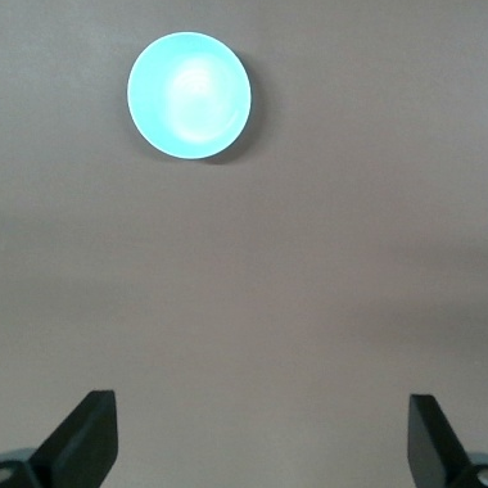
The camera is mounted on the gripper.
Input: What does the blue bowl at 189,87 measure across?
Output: I'd estimate 11.8cm.
